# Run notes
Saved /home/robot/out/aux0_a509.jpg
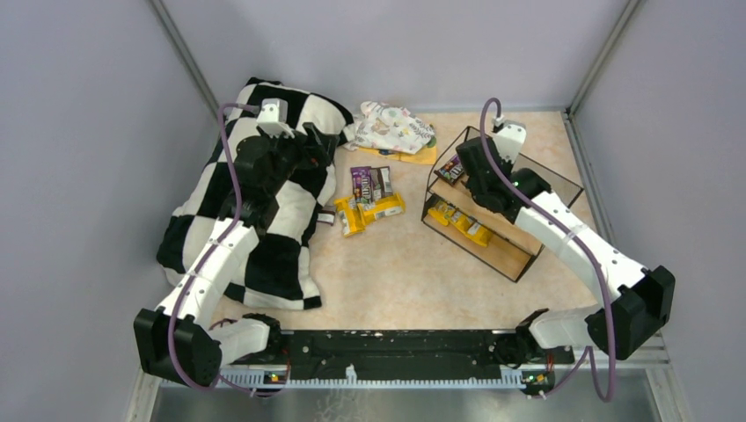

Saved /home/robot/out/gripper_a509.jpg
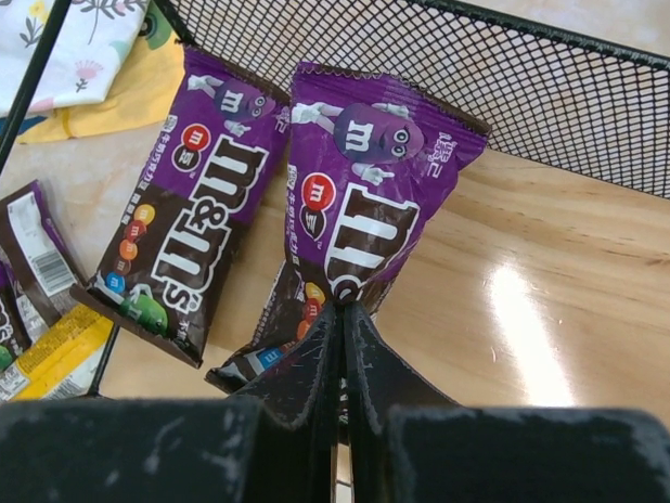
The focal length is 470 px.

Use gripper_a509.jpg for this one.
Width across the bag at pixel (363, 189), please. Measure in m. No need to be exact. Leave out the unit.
0.05

